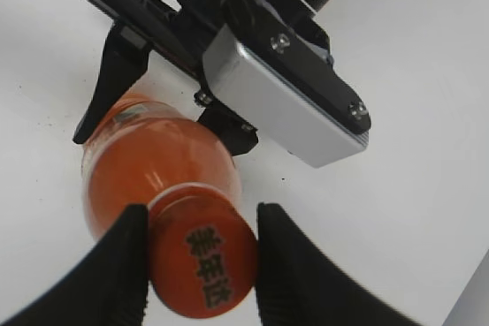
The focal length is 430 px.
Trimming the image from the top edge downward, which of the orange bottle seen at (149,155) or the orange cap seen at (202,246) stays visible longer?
the orange cap
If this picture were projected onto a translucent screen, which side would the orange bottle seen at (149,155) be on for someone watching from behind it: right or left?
right
